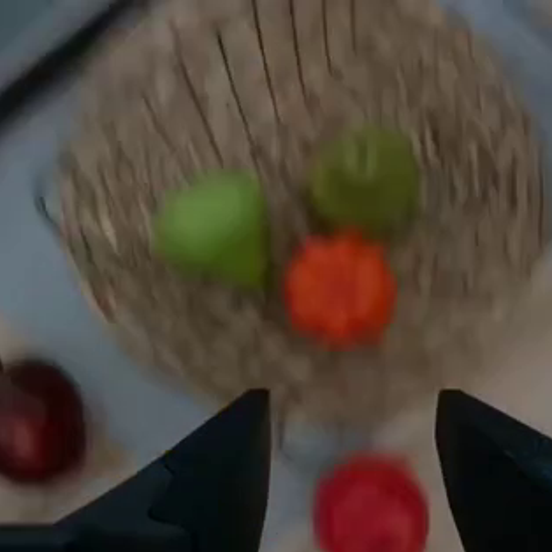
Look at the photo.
3 centimeters of clearance, enough for the green pear near x=210, y=222? (Y/N) N
Along the viewing direction, how far away is the green pear near x=210, y=222 (cm)? 35.7
